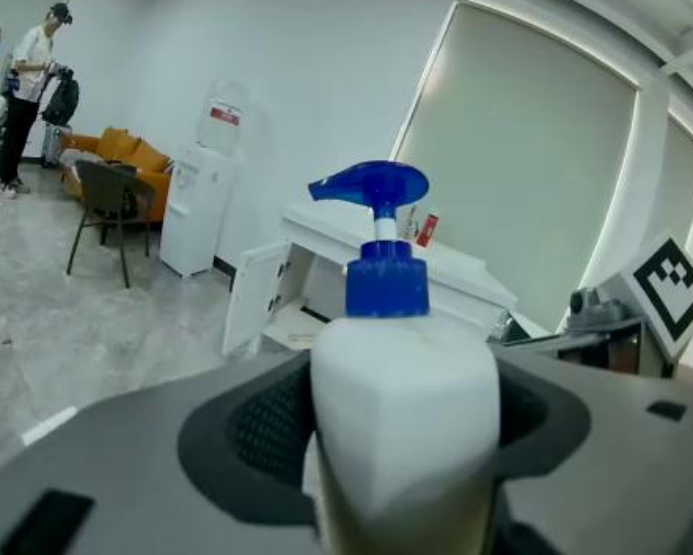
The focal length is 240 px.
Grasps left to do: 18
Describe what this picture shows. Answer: A gripper holds a white pump bottle with a blue top in a bright room with a water dispenser, a chair, an orange sofa, a white cabinet with an open door and a person standing in the background.
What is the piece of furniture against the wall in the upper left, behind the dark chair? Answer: It is an orange sofa with cushions.
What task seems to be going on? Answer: Gripping a pump bottle.
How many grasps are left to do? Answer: There are 18 grasps left to do.
Between the bottle located at column 404, row 395 and point column 274, row 109, what's the distance? Answer: Around 1.81 metres
